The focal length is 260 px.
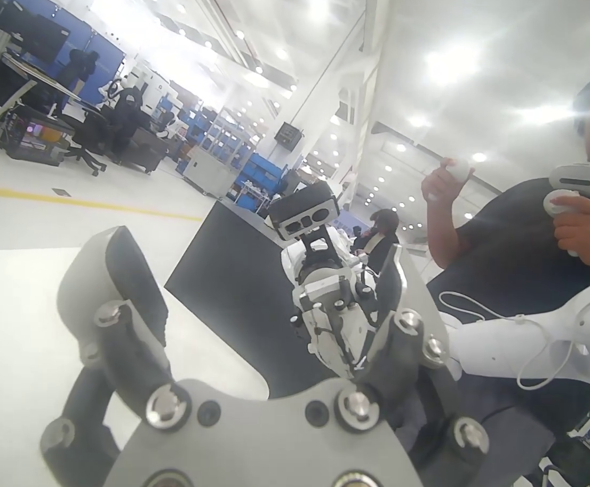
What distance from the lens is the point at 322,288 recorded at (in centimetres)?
26.7

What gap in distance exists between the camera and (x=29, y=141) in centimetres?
199.3

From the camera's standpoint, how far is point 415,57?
4.144 m

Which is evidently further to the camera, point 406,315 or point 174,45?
point 174,45

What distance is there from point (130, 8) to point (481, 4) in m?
6.517

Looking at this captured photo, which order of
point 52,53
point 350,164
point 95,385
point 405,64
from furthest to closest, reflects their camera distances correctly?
point 350,164 → point 405,64 → point 52,53 → point 95,385

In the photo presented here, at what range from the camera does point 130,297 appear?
81mm

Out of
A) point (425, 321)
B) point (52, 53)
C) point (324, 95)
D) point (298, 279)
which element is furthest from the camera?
point (324, 95)

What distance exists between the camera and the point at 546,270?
0.500 metres

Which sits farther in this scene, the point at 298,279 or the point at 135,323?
the point at 298,279

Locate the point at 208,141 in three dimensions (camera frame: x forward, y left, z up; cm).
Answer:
(543.5, 191.9, 227.6)

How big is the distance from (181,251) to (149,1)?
6455 mm

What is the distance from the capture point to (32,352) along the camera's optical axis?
0.327 metres

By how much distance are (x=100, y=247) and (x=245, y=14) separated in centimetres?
693.9

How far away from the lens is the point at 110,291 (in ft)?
0.249

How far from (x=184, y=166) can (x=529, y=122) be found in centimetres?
646.8

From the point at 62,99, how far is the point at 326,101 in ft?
14.767

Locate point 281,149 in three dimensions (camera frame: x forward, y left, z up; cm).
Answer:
(568.0, 30.2, 210.5)

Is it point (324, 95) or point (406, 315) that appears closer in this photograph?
point (406, 315)

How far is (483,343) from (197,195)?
17.847 ft

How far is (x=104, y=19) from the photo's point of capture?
14.600 feet

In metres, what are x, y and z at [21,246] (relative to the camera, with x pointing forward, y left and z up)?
(1.275, 1.607, -0.022)

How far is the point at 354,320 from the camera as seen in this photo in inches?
8.61
